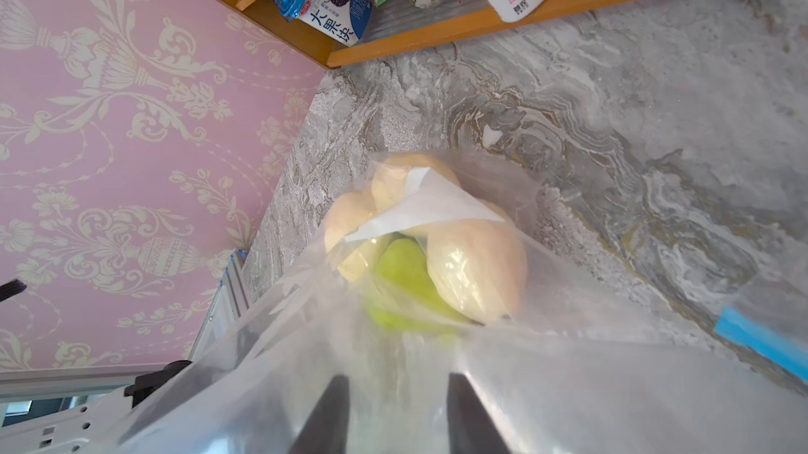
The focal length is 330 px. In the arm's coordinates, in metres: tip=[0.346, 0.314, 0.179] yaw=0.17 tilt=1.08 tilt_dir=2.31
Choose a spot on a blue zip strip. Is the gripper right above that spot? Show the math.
Blue zip strip: at (734, 328)
Going straight down, the gripper lands at: (586, 369)
Gap right in the image ≈ 0.072 m
Gap up in the image ≈ 0.020 m
Image right, in the arm's axes = (cos(yaw), sin(yaw)) = (cos(0.17), sin(0.17)) = (0.986, 0.169)
Image up, in the arm's axes = (-sin(yaw), cos(yaw)) = (-0.169, 0.986)
Move = gap right × image right + gap up × image up = 0.072 × (0.986, 0.169) + 0.020 × (-0.169, 0.986) = (0.068, 0.032) m
Target = tip + move = (0.346, 0.314) + (0.068, 0.032) = (0.414, 0.346) m
Length of the move = √(0.068² + 0.032²) = 0.075 m
Lined up (within 0.02 m)? 0.075 ≥ 0.02, so no
